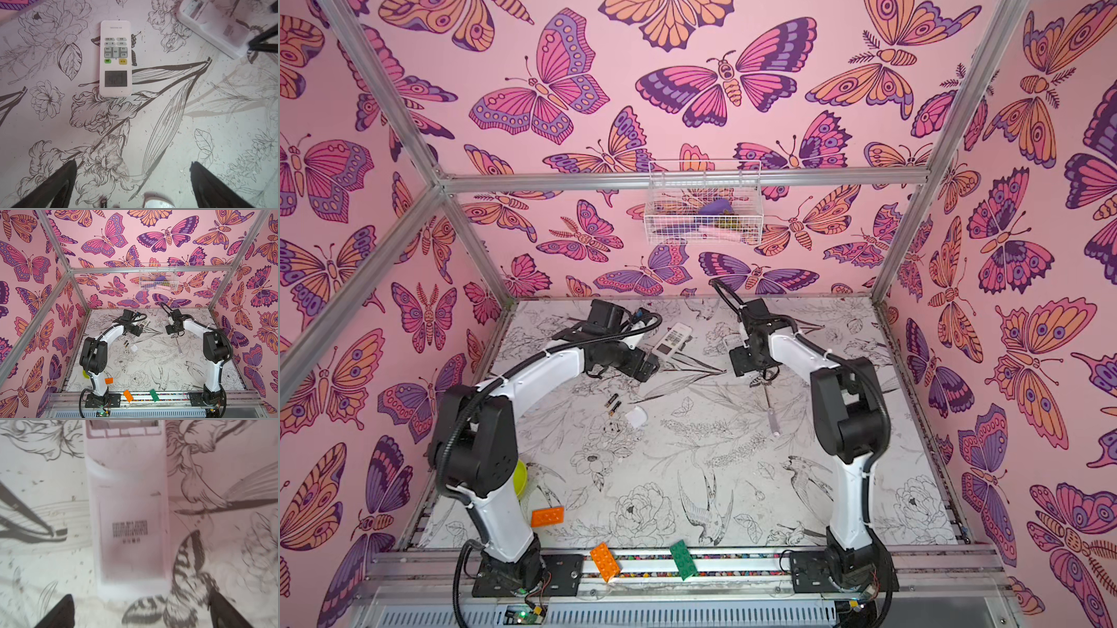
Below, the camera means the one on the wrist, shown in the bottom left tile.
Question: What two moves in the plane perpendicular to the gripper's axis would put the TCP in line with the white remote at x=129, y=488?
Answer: Left by 0.7 centimeters; up by 4.4 centimeters

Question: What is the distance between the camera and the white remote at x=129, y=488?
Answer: 11.8 centimeters

